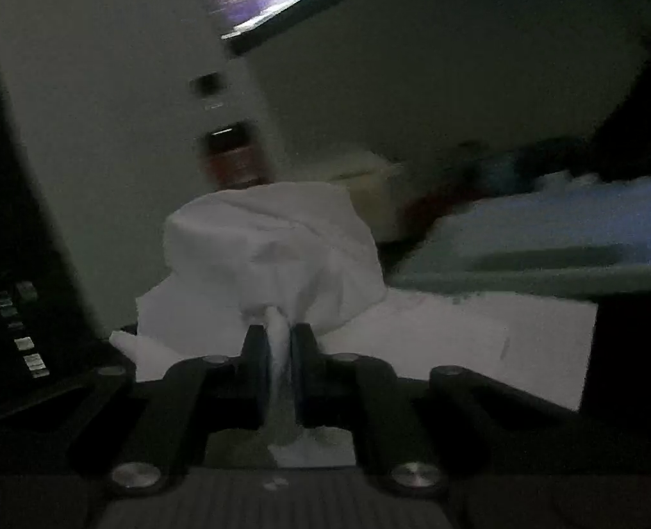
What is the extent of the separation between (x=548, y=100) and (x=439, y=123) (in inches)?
6.23

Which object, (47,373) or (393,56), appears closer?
(393,56)

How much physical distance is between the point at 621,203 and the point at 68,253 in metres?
1.281

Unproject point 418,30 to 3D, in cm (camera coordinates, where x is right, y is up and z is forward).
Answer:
(12.8, 30.0, 56.6)

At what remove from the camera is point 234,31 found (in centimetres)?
42.2

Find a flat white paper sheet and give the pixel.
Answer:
[470,332]

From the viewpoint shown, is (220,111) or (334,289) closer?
(334,289)

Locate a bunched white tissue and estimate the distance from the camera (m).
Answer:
(271,242), 0.148 m

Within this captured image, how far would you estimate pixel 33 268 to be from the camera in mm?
1136

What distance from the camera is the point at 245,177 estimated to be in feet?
1.525

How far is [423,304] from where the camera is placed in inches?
6.37

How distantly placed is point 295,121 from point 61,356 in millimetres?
945

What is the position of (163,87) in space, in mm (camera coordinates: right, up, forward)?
(-337, 372, 924)

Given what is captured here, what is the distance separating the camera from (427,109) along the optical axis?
0.616 metres

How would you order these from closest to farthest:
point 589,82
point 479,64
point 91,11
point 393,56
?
point 589,82, point 479,64, point 393,56, point 91,11

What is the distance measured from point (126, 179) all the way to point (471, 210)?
37.04 inches

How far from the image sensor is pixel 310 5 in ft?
1.192

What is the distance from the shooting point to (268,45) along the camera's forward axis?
2.388 feet

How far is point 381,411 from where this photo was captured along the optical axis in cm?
7.4
